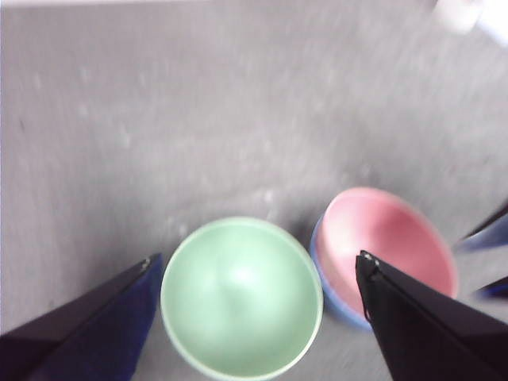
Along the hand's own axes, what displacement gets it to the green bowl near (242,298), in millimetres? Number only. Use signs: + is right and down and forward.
[-20, 183, 223]
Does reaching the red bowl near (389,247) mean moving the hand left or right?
right
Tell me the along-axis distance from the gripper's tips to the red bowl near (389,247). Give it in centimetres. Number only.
26.3
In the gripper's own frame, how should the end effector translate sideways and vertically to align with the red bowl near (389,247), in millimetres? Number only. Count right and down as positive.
[153, 141]
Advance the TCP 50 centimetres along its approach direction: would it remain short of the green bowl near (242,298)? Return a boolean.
False
